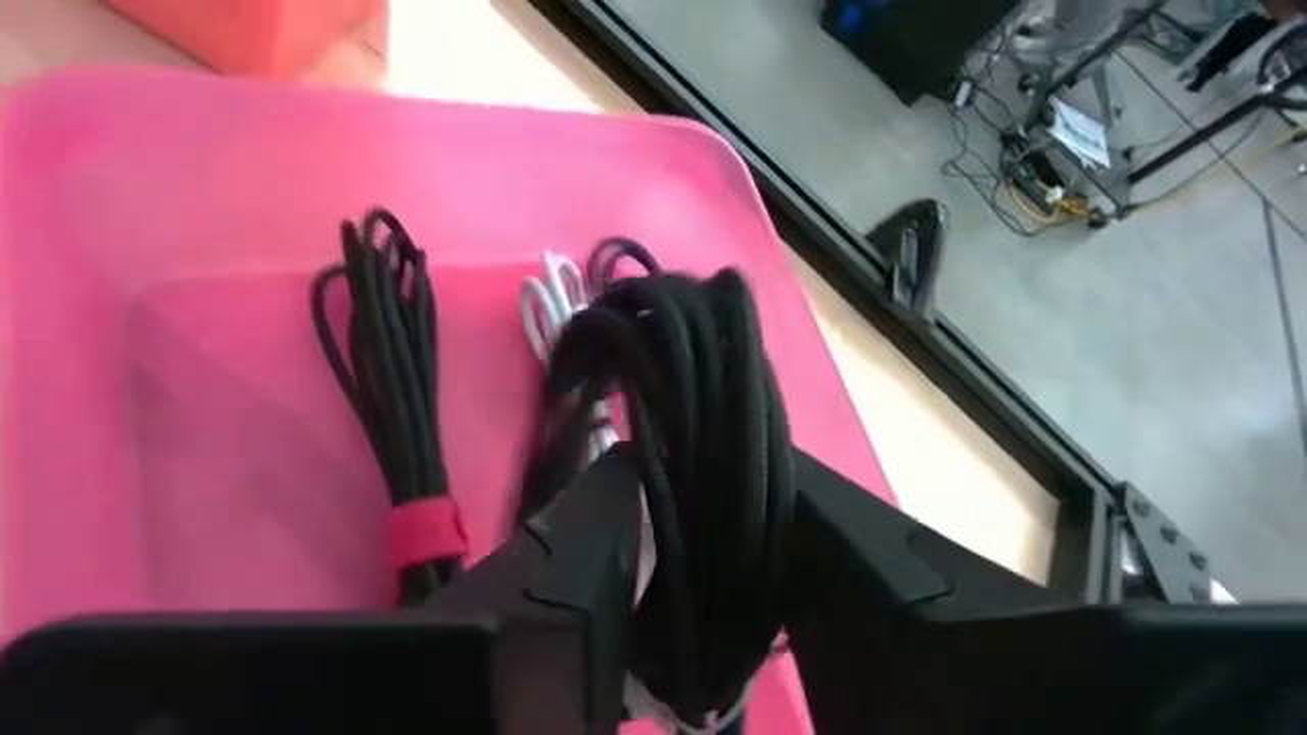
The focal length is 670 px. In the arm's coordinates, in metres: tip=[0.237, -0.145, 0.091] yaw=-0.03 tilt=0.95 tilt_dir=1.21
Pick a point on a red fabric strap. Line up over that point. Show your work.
Red fabric strap: pixel (429, 537)
Going straight down, the gripper lands at: (531, 594)
Offset right in the picture ~ -0.036 m
Offset up in the picture ~ 0.004 m
Picture right, in the arm's axes = (cos(yaw), sin(yaw)) = (cos(-0.03), sin(-0.03)) = (1.000, -0.030)
Picture up, in the arm's axes = (-sin(yaw), cos(yaw)) = (0.030, 1.000)
Move = offset right * picture right + offset up * picture up = -0.036 * (1.000, -0.030) + 0.004 * (0.030, 1.000) = (-0.036, 0.005) m
New position = tip + move = (0.237, -0.145) + (-0.036, 0.005) = (0.201, -0.140) m
Distance to move = sqrt((-0.036)**2 + 0.005**2) = 0.036 m
Lined up before moving (within 0.02 m)? 0.036 >= 0.02, so no
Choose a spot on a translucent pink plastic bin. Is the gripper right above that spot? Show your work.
Translucent pink plastic bin: pixel (192, 501)
Going straight down, the gripper lands at: (531, 594)
Offset right in the picture ~ -0.091 m
Offset up in the picture ~ 0.014 m
Picture right, in the arm's axes = (cos(yaw), sin(yaw)) = (cos(-0.03), sin(-0.03)) = (1.000, -0.030)
Picture up, in the arm's axes = (-sin(yaw), cos(yaw)) = (0.030, 1.000)
Move = offset right * picture right + offset up * picture up = -0.091 * (1.000, -0.030) + 0.014 * (0.030, 1.000) = (-0.091, 0.017) m
New position = tip + move = (0.237, -0.145) + (-0.091, 0.017) = (0.146, -0.128) m
Distance to move = sqrt((-0.091)**2 + 0.017**2) = 0.093 m
Lined up (within 0.02 m)? 0.093 >= 0.02, so no
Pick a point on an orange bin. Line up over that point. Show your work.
Orange bin: pixel (252, 37)
Going straight down, the gripper lands at: (531, 594)
Offset right in the picture ~ -0.112 m
Offset up in the picture ~ 0.147 m
Picture right, in the arm's axes = (cos(yaw), sin(yaw)) = (cos(-0.03), sin(-0.03)) = (1.000, -0.030)
Picture up, in the arm's axes = (-sin(yaw), cos(yaw)) = (0.030, 1.000)
Move = offset right * picture right + offset up * picture up = -0.112 * (1.000, -0.030) + 0.147 * (0.030, 1.000) = (-0.108, 0.150) m
New position = tip + move = (0.237, -0.145) + (-0.108, 0.150) = (0.129, 0.005) m
Distance to move = sqrt((-0.108)**2 + 0.150**2) = 0.185 m
Lined up before moving (within 0.02 m)? 0.185 >= 0.02, so no
